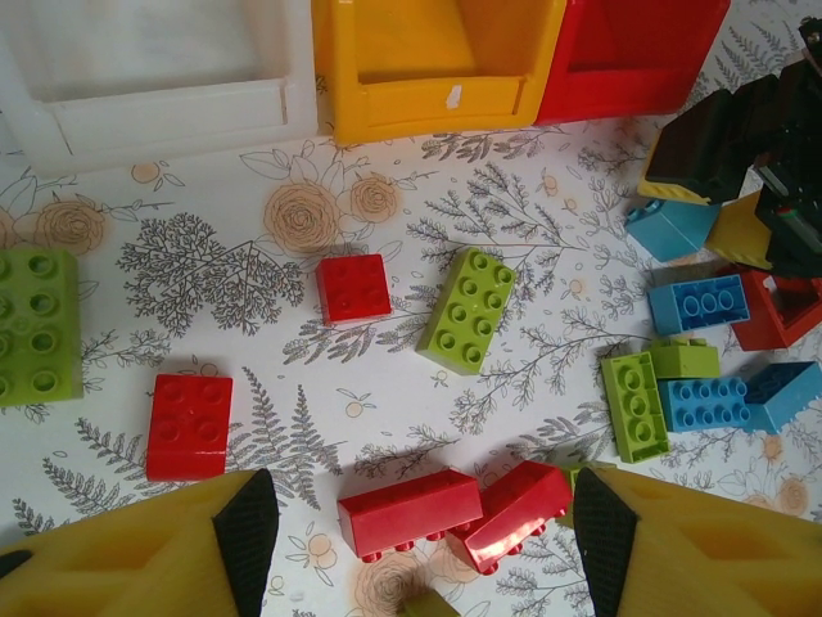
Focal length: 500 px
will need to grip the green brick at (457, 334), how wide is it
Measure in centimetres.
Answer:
Looks like 3.4 cm.
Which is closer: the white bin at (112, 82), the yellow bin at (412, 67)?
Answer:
That would be the white bin.
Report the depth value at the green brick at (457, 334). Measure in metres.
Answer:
Approximately 0.264 m.
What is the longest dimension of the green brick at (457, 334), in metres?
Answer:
I make the green brick at (457, 334) about 0.063 m.
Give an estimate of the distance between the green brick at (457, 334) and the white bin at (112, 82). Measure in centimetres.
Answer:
I get 21.2 cm.
